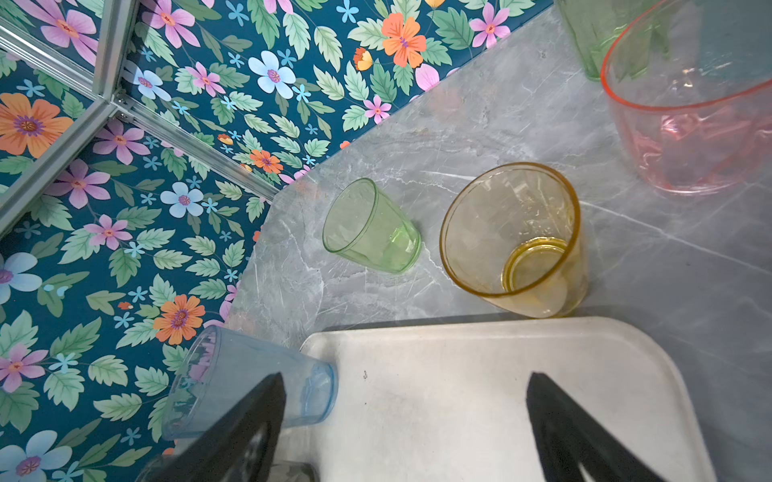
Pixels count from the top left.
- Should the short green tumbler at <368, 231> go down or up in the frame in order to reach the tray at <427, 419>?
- Down.
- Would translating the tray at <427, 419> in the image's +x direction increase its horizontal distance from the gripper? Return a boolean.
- True
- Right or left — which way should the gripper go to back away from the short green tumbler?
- Right.
